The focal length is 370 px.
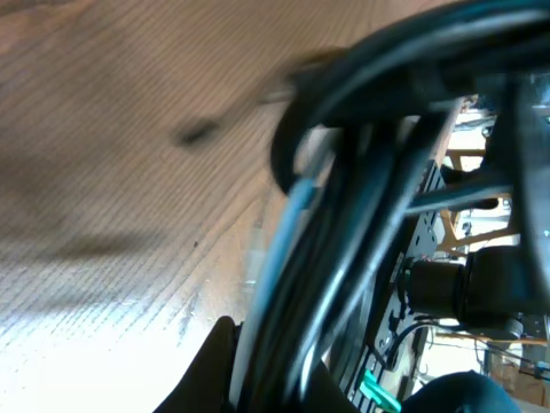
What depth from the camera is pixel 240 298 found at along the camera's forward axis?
299 mm

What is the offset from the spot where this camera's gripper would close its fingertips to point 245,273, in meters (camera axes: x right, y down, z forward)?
(-0.019, 0.021, 0.208)

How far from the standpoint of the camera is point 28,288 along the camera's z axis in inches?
7.43

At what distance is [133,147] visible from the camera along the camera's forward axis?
23.5 centimetres

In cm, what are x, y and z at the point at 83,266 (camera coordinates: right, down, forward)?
(-11.1, 3.5, 21.0)

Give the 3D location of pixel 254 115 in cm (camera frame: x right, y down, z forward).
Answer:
(-1.8, -7.8, 31.7)

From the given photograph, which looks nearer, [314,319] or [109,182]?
[314,319]

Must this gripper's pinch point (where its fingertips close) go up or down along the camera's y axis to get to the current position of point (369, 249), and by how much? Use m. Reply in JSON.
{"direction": "up", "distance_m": 0.026}

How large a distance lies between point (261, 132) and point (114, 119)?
0.430ft

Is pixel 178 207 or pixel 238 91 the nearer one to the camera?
pixel 178 207

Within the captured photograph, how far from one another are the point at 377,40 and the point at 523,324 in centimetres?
39.1

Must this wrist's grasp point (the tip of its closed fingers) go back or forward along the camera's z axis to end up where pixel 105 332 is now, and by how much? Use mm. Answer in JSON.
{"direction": "forward", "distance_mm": 123}

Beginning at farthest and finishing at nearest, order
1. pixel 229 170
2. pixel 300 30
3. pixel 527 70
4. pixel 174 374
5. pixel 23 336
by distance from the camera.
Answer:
pixel 300 30
pixel 229 170
pixel 174 374
pixel 23 336
pixel 527 70

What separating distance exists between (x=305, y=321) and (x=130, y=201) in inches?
7.61

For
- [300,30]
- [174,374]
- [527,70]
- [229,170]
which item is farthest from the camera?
[300,30]

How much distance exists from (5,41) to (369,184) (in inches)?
8.30

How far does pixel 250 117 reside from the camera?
12.34 inches

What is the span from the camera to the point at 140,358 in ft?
0.767

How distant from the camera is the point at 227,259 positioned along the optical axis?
0.290 meters

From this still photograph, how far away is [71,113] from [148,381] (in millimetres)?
173

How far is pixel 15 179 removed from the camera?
0.186 m

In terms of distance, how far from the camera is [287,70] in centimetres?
35.0

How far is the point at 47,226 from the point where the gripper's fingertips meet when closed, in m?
0.158

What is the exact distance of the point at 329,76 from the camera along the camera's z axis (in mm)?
69

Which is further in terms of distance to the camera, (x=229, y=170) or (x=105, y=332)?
(x=229, y=170)

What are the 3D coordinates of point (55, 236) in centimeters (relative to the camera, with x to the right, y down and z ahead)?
(-12.1, 1.7, 19.9)

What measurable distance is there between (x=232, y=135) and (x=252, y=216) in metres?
0.068
